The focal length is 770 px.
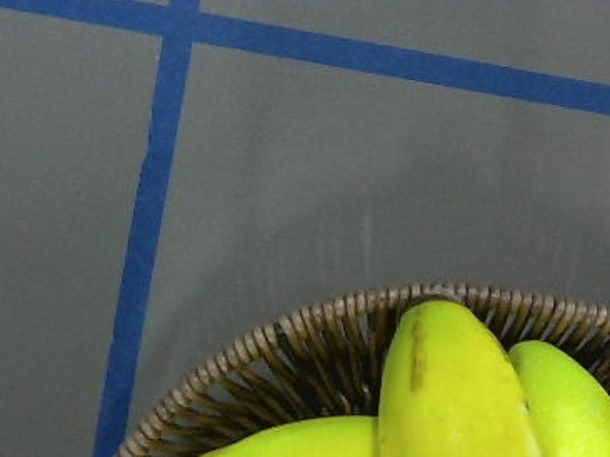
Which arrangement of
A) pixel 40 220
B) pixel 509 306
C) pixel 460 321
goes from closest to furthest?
1. pixel 460 321
2. pixel 509 306
3. pixel 40 220

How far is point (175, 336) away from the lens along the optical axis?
26.4cm

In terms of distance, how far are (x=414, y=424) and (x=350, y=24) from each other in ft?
0.459

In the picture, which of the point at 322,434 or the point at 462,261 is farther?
the point at 462,261

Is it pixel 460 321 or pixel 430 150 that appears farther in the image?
pixel 430 150

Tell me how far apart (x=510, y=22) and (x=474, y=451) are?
153mm

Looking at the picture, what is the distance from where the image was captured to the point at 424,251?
26.7 cm

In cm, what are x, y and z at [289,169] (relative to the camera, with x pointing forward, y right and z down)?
(26.4, -0.5, -2.0)

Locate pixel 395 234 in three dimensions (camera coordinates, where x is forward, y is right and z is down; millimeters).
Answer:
(266, 31, 2)

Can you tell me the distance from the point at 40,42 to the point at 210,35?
57 mm

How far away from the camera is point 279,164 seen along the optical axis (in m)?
0.264

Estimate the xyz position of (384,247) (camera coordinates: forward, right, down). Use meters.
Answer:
(0.266, 0.027, 0.007)

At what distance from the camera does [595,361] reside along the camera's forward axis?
0.244 metres

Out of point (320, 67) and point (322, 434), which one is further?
point (320, 67)

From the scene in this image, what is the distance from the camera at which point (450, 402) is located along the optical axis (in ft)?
0.607

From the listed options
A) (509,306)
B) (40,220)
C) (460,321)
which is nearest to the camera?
(460,321)

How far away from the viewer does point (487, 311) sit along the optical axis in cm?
22.7

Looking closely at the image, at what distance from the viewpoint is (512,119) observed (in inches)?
10.51

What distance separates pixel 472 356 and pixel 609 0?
0.483ft

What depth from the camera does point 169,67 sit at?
26.1 cm

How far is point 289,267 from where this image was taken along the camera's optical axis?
10.44 inches

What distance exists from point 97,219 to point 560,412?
15.9 centimetres

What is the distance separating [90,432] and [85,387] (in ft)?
0.052
